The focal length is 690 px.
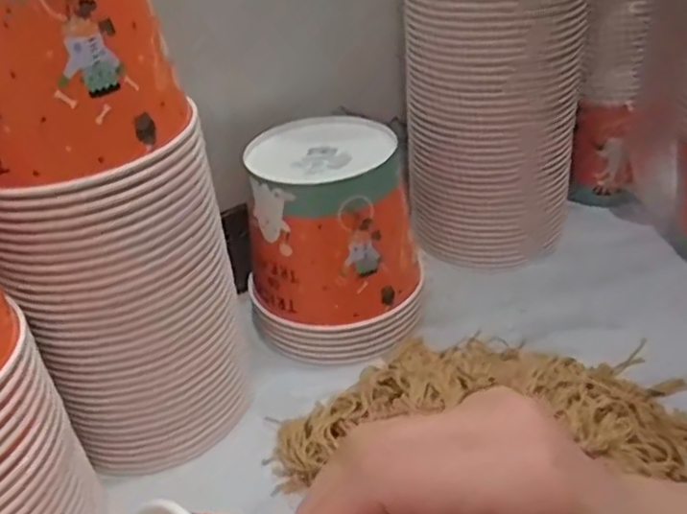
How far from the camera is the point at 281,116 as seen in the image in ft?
2.433

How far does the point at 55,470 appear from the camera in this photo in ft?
1.465

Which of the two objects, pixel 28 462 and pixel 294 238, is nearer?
pixel 28 462

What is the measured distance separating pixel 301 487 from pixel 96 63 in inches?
12.43

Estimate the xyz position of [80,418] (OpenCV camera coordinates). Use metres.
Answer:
(-0.188, 0.115, 0.491)

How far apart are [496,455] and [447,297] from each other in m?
0.469

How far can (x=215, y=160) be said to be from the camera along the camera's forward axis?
0.769 meters

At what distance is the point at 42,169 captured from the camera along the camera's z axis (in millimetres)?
394

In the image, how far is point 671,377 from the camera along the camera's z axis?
564 millimetres

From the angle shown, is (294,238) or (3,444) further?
(294,238)

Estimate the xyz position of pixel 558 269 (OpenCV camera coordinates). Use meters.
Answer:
(0.215, 0.013, 0.688)

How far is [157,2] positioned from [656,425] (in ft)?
1.941

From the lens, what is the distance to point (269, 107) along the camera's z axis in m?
0.739

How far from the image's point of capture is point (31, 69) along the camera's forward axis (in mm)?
368

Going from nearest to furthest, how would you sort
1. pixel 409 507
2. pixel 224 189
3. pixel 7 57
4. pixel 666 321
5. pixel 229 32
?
pixel 409 507 → pixel 7 57 → pixel 666 321 → pixel 229 32 → pixel 224 189

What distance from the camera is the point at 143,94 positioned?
0.409 metres

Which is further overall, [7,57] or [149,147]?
[149,147]

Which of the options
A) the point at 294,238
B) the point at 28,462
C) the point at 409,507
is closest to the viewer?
the point at 409,507

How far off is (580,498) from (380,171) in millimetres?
389

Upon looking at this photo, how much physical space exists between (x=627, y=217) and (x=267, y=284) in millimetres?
419

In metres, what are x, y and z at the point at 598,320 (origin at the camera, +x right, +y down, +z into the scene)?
(0.232, 0.058, 0.627)

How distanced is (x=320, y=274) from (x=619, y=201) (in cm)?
38.3

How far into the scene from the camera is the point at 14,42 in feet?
1.186
